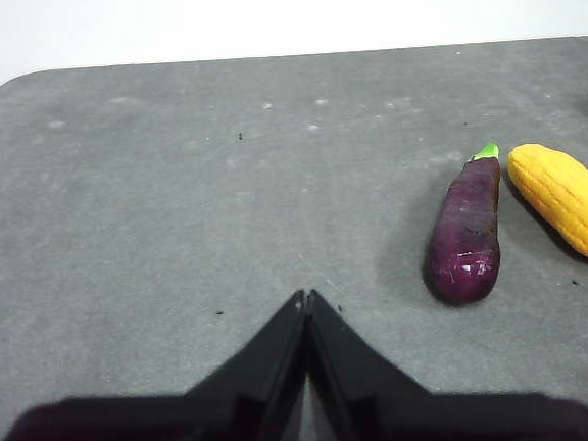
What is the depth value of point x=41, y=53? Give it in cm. approximately 66.8 centimetres
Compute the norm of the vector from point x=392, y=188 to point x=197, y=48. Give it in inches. approximately 16.9 inches
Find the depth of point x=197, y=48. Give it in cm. approximately 67.1 centimetres
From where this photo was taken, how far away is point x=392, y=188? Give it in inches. approximately 14.8 inches
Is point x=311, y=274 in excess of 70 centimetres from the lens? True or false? false
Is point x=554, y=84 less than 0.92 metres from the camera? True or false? true
